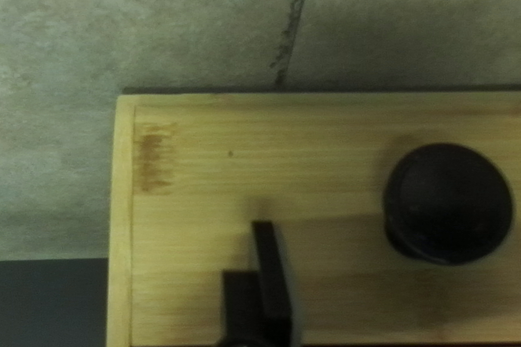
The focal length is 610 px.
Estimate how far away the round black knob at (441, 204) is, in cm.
15.0
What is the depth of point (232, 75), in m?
0.18
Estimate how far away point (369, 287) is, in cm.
16.2
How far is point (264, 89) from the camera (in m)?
0.19
